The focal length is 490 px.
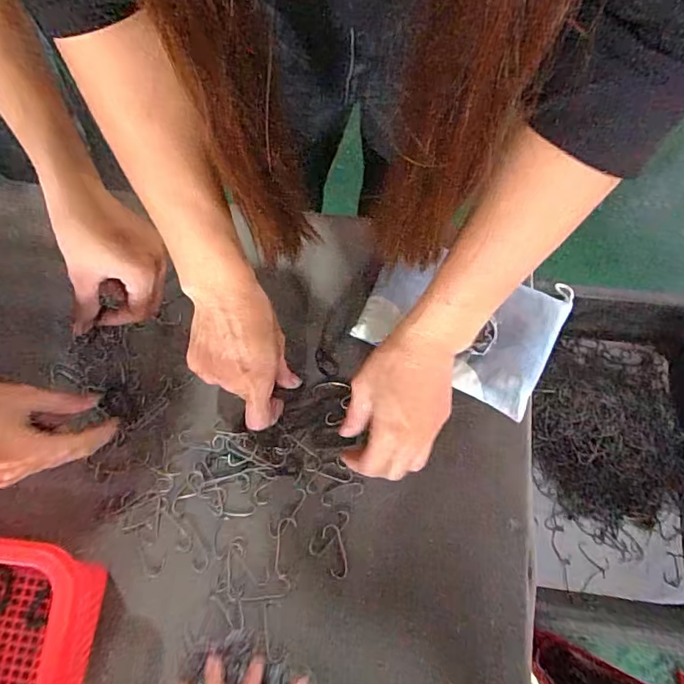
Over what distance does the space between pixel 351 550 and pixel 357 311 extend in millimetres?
207

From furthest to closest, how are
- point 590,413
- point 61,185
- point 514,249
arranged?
point 590,413, point 61,185, point 514,249

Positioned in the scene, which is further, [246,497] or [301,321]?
[301,321]

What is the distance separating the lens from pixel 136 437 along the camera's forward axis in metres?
0.43

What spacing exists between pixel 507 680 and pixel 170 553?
0.921ft

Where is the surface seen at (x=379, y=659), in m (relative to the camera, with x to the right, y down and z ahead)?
(0.029, 0.247, 0.387)

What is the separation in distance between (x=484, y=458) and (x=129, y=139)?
13.98 inches

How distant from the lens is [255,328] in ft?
1.20

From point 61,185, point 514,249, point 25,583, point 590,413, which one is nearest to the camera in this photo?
point 514,249

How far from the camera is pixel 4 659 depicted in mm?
385

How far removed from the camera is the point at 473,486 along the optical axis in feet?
1.38

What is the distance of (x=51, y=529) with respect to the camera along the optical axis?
40.7 cm

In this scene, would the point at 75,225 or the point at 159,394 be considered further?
the point at 159,394

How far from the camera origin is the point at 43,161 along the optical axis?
1.167 ft

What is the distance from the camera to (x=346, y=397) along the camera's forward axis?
44.0 cm

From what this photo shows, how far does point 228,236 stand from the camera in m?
0.34

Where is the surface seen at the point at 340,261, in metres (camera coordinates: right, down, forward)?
(-0.002, -0.077, 0.474)

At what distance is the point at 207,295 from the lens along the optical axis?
354mm

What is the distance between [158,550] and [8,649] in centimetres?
12.9

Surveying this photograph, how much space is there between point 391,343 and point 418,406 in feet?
0.16

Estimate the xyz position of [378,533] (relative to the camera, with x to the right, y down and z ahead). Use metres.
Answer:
(0.030, 0.160, 0.414)

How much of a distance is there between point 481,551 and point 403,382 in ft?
0.58
